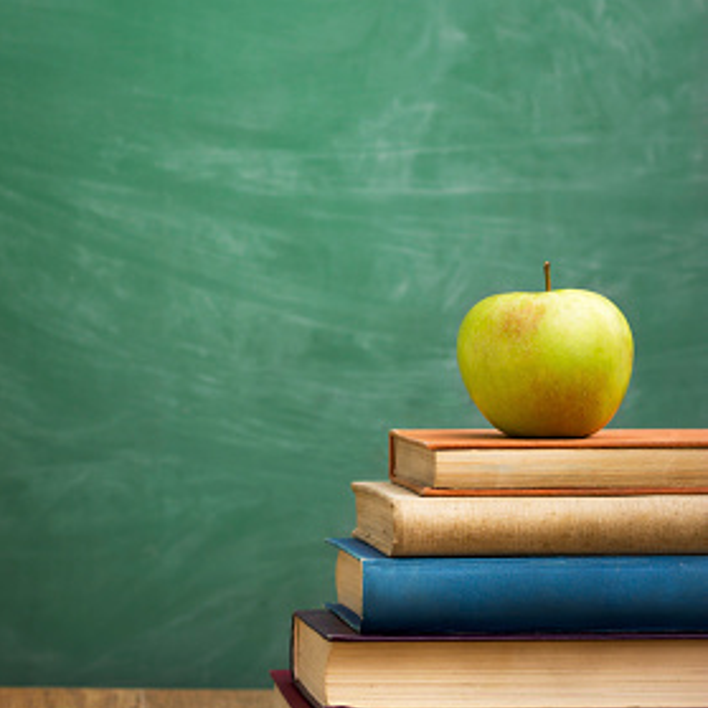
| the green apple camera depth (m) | 0.942 |
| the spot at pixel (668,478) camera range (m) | 0.938 |
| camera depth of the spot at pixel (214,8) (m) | 1.173 |
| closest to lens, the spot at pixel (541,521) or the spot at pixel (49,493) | spot at pixel (541,521) |
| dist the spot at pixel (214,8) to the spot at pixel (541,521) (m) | 0.378 |
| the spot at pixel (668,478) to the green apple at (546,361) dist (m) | 0.074 |
